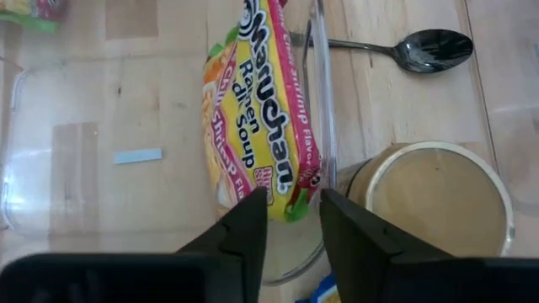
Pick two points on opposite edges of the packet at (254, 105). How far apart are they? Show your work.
Actual size ≈ 10.1 cm
Endpoints: (240, 21), (273, 218)
Apparent size = √((273 - 240)² + (218 - 21)²) = 200 px
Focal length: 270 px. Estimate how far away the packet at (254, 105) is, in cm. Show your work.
Distance from the camera = focal length × actual size / apparent size = 270 × 10.1 / 200 = 13.6 cm
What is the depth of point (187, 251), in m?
0.060
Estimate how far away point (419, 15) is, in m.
0.239
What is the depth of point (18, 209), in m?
0.218
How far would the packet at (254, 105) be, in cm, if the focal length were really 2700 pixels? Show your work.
Distance from the camera = focal length × actual size / apparent size = 2700 × 10.1 / 200 = 136.3 cm
